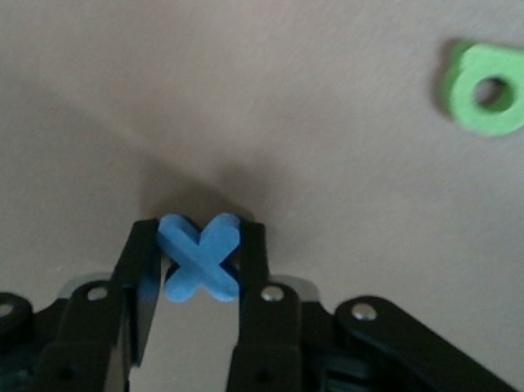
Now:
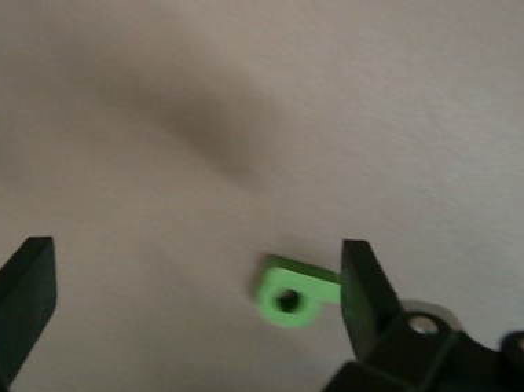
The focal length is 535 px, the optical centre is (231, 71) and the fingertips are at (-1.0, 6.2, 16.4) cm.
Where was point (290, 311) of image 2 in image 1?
[501, 109]
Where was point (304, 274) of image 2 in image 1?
[506, 52]
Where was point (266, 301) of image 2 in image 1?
[466, 104]
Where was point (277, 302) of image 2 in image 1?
[481, 100]
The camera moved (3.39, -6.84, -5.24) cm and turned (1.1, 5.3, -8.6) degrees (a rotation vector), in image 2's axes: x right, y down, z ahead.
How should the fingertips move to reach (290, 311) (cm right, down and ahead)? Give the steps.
Same point in image 1: (501, 109)
Lens distortion: small
Without the rotation = (501, 109) rotated by (-1.1, -5.3, 8.6) degrees = (433, 152)
Shift in y = 152 − 311 = -159 px
Pixels from centre = 152 − 71 = 81 px
Depth = (focal length × move down − pixels from centre × move ahead) ÷ shift = (535 × (-6.84) − 81 × (-5.24)) ÷ (-159) = (-3659.4 − (-424.44)) ÷ (-159) = -3234.96 ÷ (-159) = 20.3 cm
Right of the camera = (x − centre x) × depth ÷ focal length = (290 − 231) × 20.3 ÷ 535 = 2.2 cm
Down from the camera = (y − centre y) × depth ÷ focal length = (311 − 71) × 20.3 ÷ 535 = 9.1 cm
Offset = (right, down, depth) − fingertips = (2.2, 9.1, 20.3) − (-1.0, 6.2, 16.4) = (3.2, 2.9, 3.9) cm
Is that point where the fingertips would close? no
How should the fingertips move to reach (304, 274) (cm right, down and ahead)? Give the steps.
Same point in image 1: (506, 52)
Lens distortion: small
Without the rotation = (506, 52) rotated by (-1.1, -5.3, 8.6) degrees = (445, 99)
Shift in y = 99 − 274 = -175 px
Pixels from centre = 99 − 71 = 28 px
Depth = (focal length × move down − pixels from centre × move ahead) ÷ shift = (535 × (-6.84) − 28 × (-5.24)) ÷ (-175) = (-3659.4 − (-146.72)) ÷ (-175) = -3512.68 ÷ (-175) = 20.1 cm
Right of the camera = (x − centre x) × depth ÷ focal length = (304 − 231) × 20.1 ÷ 535 = 2.7 cm
Down from the camera = (y − centre y) × depth ÷ focal length = (274 − 71) × 20.1 ÷ 535 = 7.6 cm
Offset = (right, down, depth) − fingertips = (2.7, 7.6, 20.1) − (-1.0, 6.2, 16.4) = (3.7, 1.4, 3.7) cm
Is that point where the fingertips would close? no
